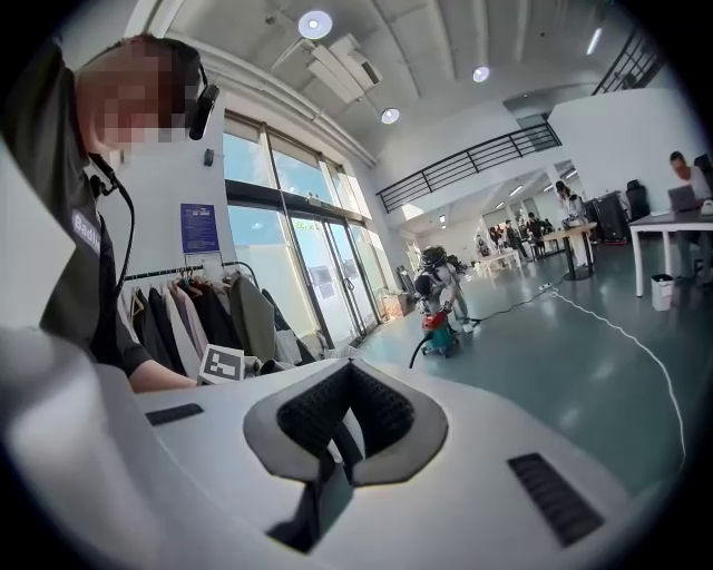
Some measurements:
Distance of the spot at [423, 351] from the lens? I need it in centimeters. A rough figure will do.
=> 187 cm
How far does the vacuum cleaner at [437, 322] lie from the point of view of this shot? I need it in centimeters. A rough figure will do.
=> 175 cm
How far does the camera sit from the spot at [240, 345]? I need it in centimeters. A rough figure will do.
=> 79 cm
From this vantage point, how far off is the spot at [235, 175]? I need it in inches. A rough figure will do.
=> 73 in
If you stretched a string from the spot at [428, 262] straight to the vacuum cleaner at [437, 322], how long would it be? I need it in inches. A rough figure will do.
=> 30 in
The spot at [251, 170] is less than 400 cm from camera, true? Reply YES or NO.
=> YES
